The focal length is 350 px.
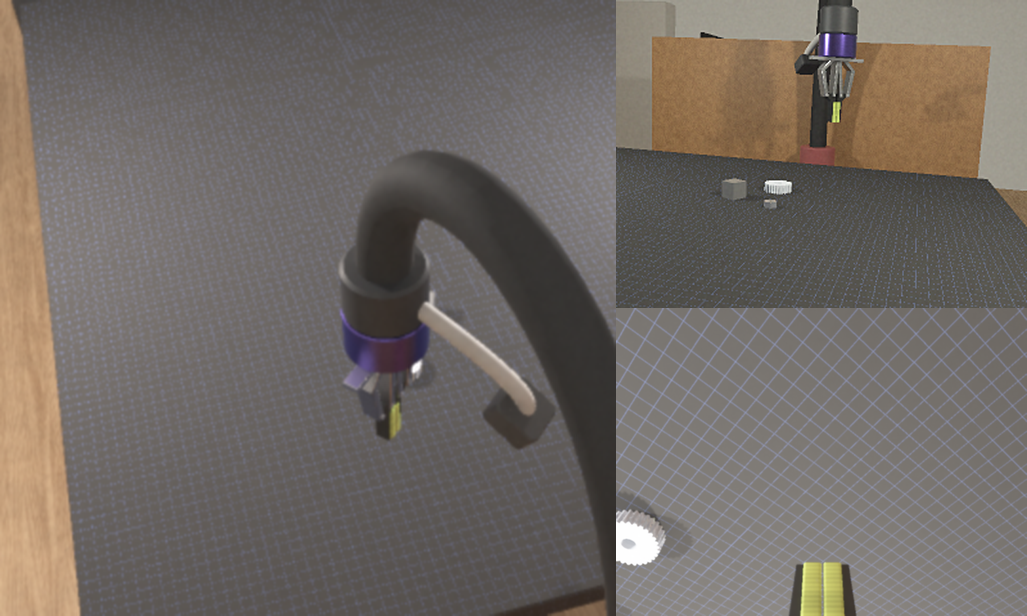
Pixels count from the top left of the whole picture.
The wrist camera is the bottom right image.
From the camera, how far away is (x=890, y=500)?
0.250 meters

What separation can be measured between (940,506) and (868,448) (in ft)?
0.244

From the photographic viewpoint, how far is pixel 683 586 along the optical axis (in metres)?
0.293

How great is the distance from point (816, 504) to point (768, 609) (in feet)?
0.415

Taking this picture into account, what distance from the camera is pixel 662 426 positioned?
0.217 meters

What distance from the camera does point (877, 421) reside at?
0.217m

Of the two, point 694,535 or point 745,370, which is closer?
point 745,370

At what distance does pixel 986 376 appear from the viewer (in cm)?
20.3

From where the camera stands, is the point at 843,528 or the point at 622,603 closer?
the point at 843,528

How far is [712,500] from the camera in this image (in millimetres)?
247

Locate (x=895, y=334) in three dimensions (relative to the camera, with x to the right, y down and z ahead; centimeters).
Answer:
(4.0, -7.0, 19.0)

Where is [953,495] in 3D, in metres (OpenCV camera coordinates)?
(0.095, 0.024, 0.248)

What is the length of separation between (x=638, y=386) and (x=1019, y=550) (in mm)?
299

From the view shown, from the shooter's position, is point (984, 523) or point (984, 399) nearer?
point (984, 399)

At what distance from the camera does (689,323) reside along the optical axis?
0.186m

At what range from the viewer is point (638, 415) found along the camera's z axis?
213 millimetres

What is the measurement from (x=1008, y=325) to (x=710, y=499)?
0.215 m

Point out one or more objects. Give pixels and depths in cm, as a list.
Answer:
- gear (642, 536): 24.6 cm
